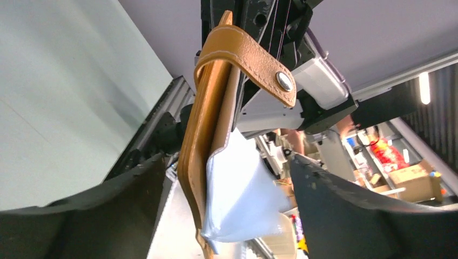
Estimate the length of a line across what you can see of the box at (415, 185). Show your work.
Actual size: about 55.0 cm
Edges: (408, 167), (421, 200)
Size in the image = sqrt((421 - 408)^2 + (200 - 167)^2) = 35 px
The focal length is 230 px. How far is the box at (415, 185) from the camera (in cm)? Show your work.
Depth = focal length * actual size / size in the image = 230 * 55.0 / 35 = 361.4 cm
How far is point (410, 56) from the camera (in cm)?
70.2
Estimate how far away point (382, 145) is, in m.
4.24
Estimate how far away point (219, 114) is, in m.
0.10
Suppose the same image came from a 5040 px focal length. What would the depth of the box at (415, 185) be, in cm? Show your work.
Depth = focal length * actual size / size in the image = 5040 * 55.0 / 35 = 7920.0 cm
